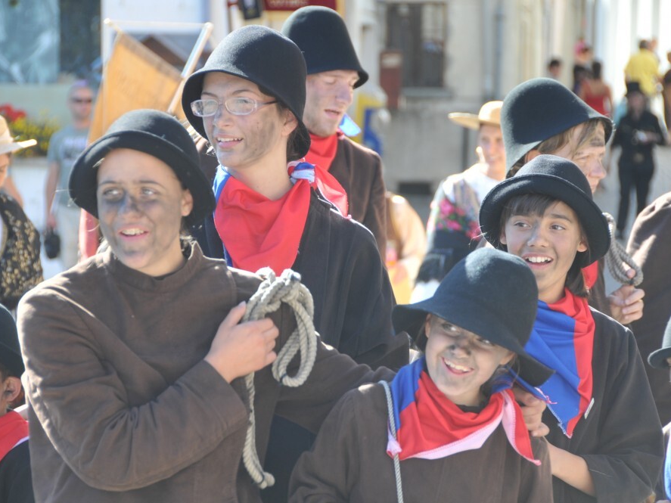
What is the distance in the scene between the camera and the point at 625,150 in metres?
28.8

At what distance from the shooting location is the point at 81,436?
16.8ft

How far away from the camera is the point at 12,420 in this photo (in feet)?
23.9

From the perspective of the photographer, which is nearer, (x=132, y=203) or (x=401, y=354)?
(x=132, y=203)

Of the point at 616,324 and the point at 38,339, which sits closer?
the point at 38,339

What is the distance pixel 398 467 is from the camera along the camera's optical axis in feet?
18.7

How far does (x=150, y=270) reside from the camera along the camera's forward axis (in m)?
5.57

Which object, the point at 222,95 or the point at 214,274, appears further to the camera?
the point at 222,95

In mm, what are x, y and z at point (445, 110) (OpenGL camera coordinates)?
(1908, 2447, -40060)

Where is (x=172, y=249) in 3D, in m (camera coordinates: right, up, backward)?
(-0.40, 0.01, -5.66)

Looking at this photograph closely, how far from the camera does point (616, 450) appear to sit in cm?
658

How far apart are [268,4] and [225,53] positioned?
17078 mm

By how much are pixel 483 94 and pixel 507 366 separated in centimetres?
3449

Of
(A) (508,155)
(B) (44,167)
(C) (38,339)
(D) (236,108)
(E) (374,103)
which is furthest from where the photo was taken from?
(E) (374,103)

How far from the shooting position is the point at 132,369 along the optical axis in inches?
210

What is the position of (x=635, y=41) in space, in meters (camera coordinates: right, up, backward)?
(9.75, 6.82, -74.99)

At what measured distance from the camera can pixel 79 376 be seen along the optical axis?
17.0 ft

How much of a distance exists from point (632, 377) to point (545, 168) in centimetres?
69

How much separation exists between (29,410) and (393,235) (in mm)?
8494

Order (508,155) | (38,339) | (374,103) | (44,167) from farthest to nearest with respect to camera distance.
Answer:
(374,103)
(44,167)
(508,155)
(38,339)

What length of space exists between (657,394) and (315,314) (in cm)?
269

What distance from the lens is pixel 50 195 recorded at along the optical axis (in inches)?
719

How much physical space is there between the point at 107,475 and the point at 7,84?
17.3m
